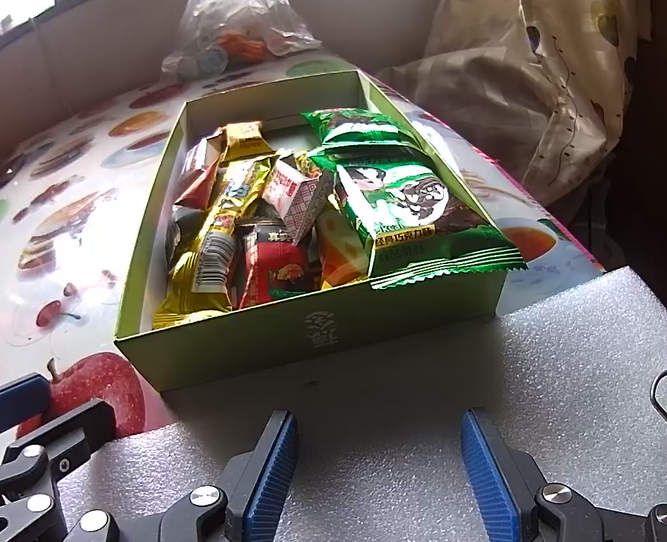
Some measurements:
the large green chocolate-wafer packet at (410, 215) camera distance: 13.9 centimeters.
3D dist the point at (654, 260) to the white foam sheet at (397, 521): 82.7 centimeters.
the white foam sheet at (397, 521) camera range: 9.9 centimeters.
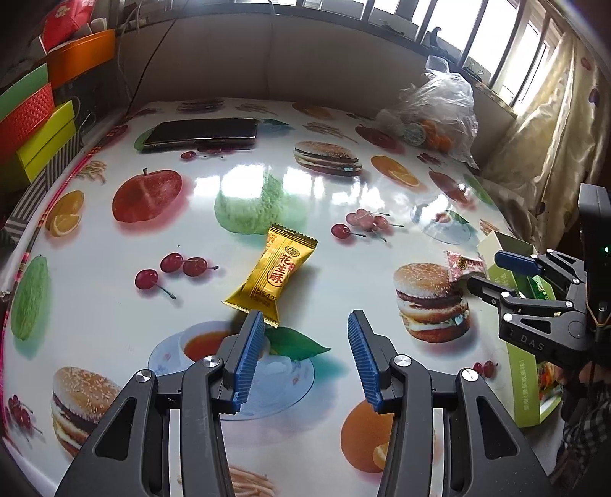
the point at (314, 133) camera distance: 32.9 centimeters.
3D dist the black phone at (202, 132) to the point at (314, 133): 16.8 centimeters.
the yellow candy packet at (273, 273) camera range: 15.6 centimeters.
